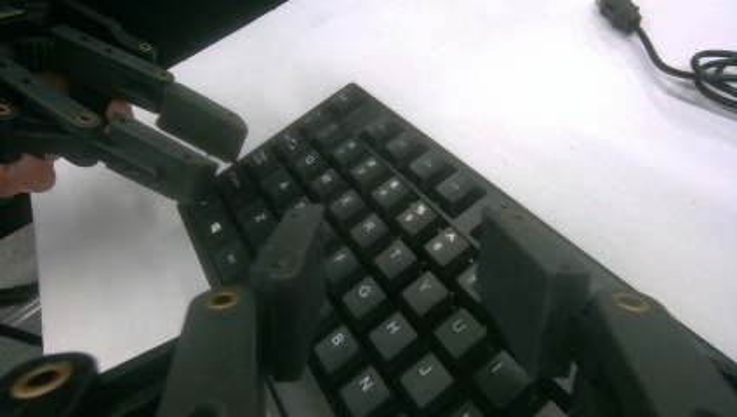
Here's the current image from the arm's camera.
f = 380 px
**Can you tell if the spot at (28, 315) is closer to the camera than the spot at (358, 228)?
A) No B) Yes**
A

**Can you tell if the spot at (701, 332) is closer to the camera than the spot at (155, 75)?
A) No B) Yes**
B

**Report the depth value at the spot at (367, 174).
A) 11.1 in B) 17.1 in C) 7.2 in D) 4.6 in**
C

